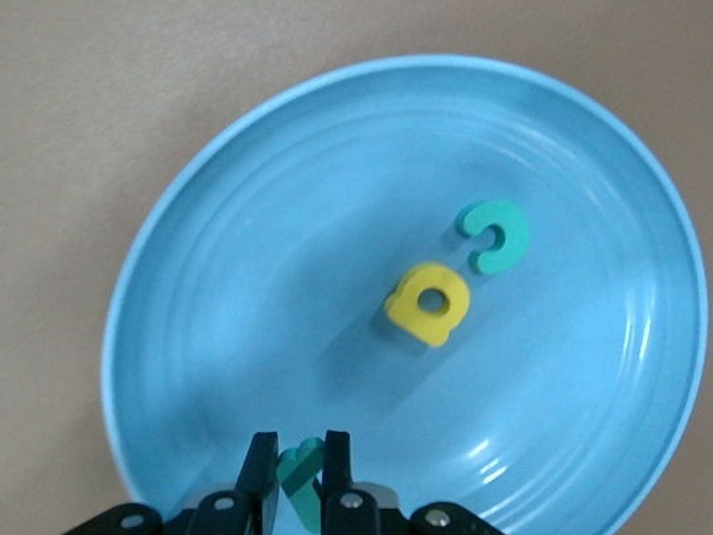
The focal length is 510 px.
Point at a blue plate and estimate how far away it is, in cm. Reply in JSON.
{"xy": [543, 422], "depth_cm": 19.9}
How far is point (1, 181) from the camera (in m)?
0.157
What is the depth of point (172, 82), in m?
0.157
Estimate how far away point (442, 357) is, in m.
0.187
